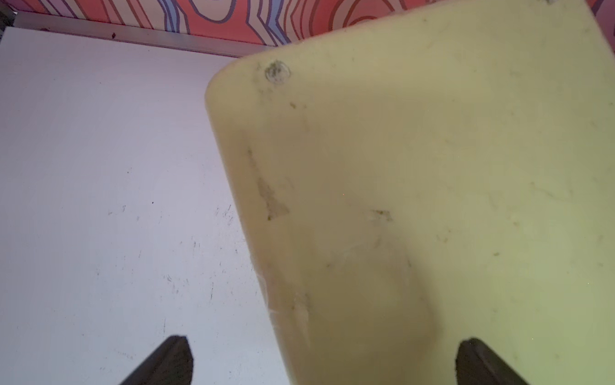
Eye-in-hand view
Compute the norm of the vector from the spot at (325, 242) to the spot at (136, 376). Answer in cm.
~6.3 cm
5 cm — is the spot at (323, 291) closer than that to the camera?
no
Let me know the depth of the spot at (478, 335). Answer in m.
It's roughly 0.107 m from the lens.
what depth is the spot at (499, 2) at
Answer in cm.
13.2 cm.
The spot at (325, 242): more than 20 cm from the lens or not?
no
